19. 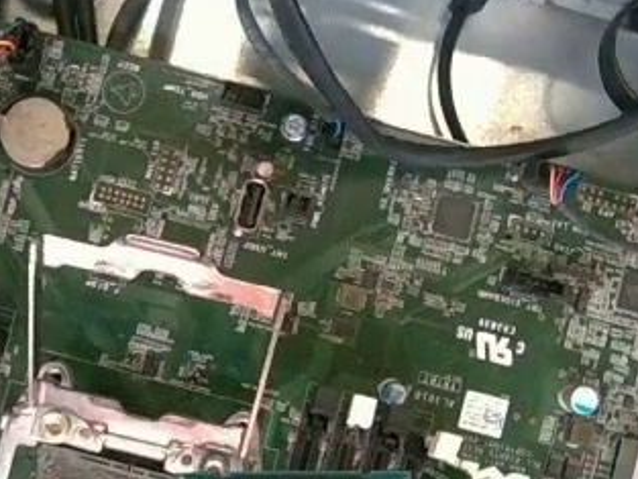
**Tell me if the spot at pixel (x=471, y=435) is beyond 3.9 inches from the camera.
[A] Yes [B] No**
[A] Yes

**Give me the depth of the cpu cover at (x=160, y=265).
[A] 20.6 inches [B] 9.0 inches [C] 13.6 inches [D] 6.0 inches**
[B] 9.0 inches

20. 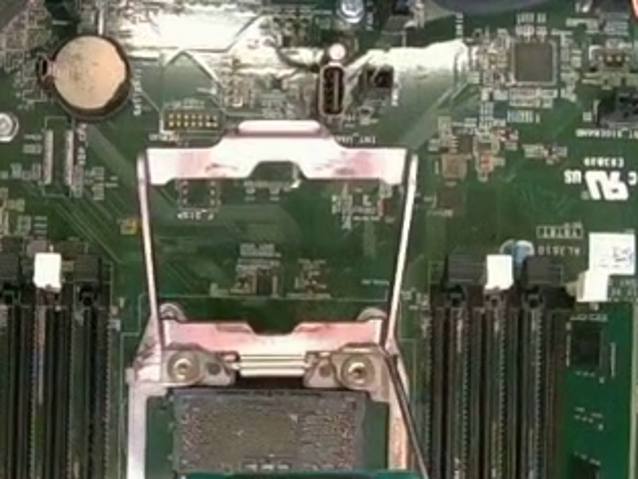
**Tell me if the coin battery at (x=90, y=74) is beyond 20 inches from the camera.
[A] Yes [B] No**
[B] No

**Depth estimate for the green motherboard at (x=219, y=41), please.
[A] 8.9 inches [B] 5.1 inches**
[A] 8.9 inches

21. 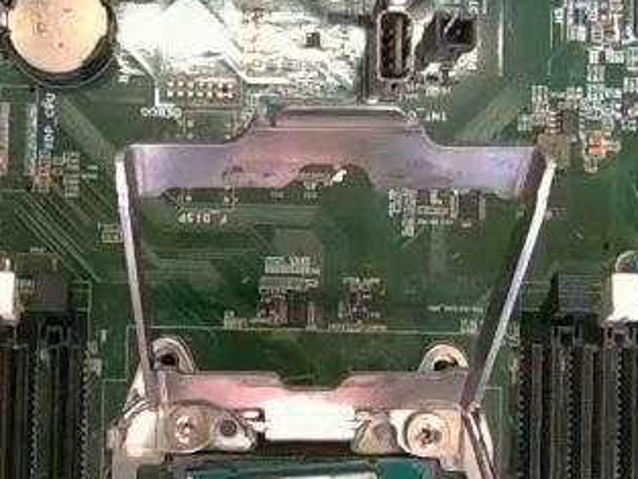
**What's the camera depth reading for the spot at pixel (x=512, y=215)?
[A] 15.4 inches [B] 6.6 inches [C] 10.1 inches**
[B] 6.6 inches

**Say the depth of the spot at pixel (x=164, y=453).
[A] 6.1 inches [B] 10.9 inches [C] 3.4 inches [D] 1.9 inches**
[A] 6.1 inches

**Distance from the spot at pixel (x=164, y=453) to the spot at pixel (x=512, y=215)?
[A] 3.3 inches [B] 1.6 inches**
[A] 3.3 inches

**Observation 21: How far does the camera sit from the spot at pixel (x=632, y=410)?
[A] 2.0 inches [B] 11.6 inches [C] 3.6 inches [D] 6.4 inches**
[D] 6.4 inches

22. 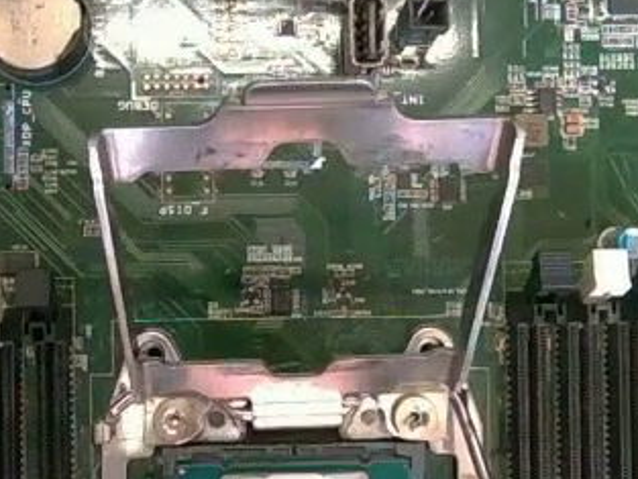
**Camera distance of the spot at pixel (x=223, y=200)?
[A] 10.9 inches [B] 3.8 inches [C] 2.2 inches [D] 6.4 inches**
[D] 6.4 inches

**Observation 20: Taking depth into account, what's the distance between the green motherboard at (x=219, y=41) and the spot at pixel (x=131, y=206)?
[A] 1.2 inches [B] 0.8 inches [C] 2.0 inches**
[C] 2.0 inches

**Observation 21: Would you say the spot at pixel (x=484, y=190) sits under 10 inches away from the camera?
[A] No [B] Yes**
[B] Yes

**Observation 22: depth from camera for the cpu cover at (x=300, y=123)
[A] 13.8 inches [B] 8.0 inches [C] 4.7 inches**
[C] 4.7 inches

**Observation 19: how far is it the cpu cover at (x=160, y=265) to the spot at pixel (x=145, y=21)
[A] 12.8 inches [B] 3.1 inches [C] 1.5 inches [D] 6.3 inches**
[B] 3.1 inches

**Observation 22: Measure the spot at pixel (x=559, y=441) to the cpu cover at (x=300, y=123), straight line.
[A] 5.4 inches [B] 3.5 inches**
[B] 3.5 inches

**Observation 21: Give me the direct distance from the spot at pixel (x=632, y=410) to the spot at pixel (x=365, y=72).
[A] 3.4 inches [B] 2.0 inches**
[A] 3.4 inches

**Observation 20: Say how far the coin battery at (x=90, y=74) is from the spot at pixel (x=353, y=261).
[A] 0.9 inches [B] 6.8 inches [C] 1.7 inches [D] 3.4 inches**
[D] 3.4 inches

